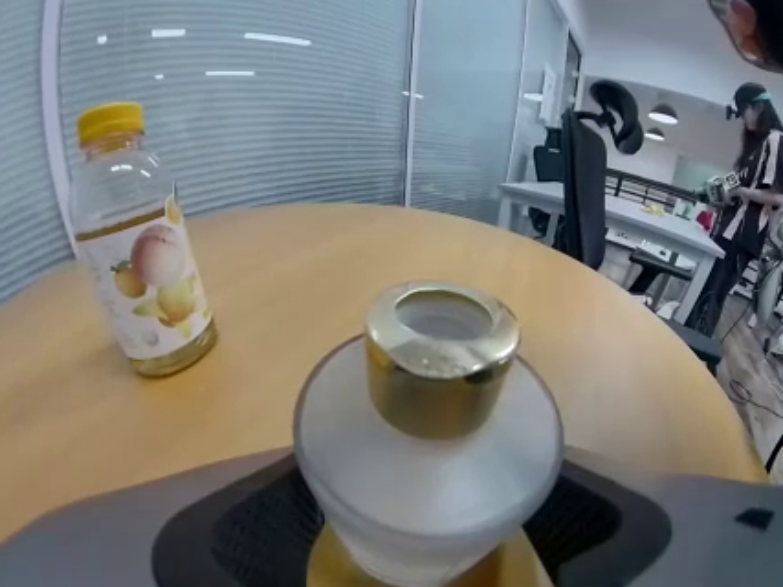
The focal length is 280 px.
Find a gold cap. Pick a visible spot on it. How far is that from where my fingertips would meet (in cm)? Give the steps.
Where the fingertips would meet: at (442, 439), depth ≈ 11.0 cm
Gold cap: at (417, 365), depth ≈ 4.5 cm
Ahead = object depth - fingertip depth = 4.5 - 11.0 = -6.5 cm
Right of the fingertips ≈ -0.9 cm
Down from the fingertips ≈ -4.5 cm
Distance = sqrt(ahead^2 + right^2 + down^2) = sqrt((-6.5)^2 + (-0.9)^2 + (-4.5)^2) = 8.0 cm
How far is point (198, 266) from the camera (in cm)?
29.9
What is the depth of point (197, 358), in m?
0.162
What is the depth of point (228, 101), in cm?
49.7
